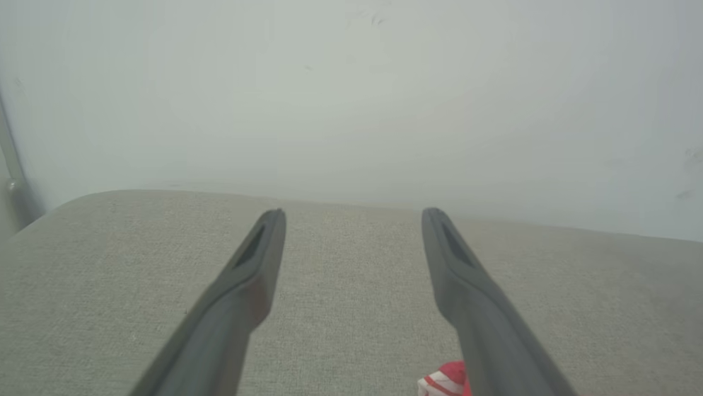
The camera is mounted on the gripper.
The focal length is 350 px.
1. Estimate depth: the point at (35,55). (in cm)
60.0
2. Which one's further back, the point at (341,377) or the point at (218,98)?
point at (218,98)
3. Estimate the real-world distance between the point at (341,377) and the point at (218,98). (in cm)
54.4
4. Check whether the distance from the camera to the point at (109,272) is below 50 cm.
Yes.
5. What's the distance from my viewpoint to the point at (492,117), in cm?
64.8
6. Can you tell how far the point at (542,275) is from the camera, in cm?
38.9
